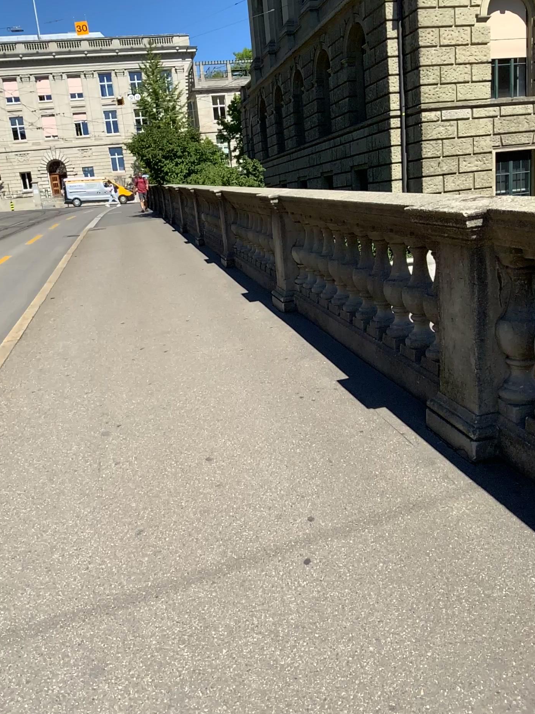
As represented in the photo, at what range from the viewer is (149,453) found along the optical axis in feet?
10.2

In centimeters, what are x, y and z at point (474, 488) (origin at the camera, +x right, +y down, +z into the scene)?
(81, 51, 240)

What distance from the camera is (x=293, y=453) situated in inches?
115

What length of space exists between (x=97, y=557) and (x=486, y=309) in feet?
5.97

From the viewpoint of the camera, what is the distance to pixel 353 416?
3.27 meters

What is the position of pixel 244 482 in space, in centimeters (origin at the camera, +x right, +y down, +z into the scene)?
(-10, 55, 270)

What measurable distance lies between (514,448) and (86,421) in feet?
7.77

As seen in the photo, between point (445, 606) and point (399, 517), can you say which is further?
point (399, 517)

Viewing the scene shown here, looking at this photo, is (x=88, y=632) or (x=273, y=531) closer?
(x=88, y=632)

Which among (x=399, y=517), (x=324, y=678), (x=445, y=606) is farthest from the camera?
(x=399, y=517)

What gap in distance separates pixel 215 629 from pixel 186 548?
0.46 metres

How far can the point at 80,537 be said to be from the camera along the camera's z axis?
8.04ft

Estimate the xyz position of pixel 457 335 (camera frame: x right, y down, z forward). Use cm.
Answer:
(84, -9, 271)

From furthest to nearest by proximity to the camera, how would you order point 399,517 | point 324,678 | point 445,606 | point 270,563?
point 399,517, point 270,563, point 445,606, point 324,678

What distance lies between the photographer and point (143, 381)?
4166 mm

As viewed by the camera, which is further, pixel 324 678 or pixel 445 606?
pixel 445 606

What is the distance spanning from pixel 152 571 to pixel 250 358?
93.5 inches

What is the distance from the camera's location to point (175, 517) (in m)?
2.50

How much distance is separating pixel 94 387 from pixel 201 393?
824 mm

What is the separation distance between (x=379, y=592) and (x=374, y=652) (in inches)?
9.9

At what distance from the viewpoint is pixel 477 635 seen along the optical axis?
1723mm

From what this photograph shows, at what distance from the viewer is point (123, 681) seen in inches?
67.8

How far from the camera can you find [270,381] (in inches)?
155
